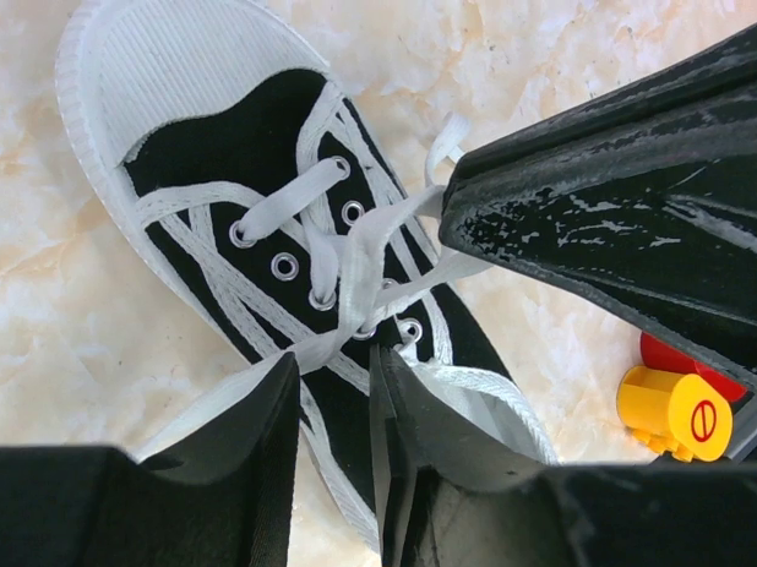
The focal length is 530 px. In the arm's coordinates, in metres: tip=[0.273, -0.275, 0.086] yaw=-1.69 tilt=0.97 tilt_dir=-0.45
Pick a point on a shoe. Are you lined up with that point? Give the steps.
Shoe: at (235, 165)
Spot straight below the gripper: (328, 360)
Gap right in the image ≈ -0.024 m
Gap up in the image ≈ 0.060 m
Image right, in the arm's axes = (cos(yaw), sin(yaw)) = (cos(-1.69), sin(-1.69)) = (-0.119, -0.993)
Image up, in the arm's axes = (-sin(yaw), cos(yaw)) = (0.993, -0.119)
Move = gap right * image right + gap up * image up = -0.024 * (-0.119, -0.993) + 0.060 * (0.993, -0.119) = (0.062, 0.017) m
New position = tip + move = (0.273, -0.275) + (0.062, 0.017) = (0.335, -0.258) m
Length of the move = sqrt(0.062^2 + 0.017^2) = 0.064 m
Lined up (within 0.02 m)? 0.064 >= 0.02, so no
